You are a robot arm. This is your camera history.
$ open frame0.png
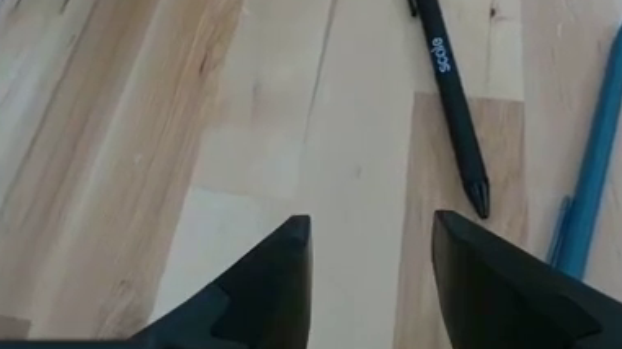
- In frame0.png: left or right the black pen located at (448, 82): right
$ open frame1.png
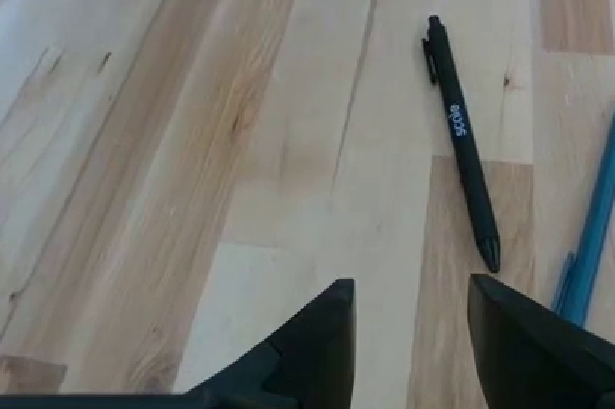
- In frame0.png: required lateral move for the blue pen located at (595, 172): right
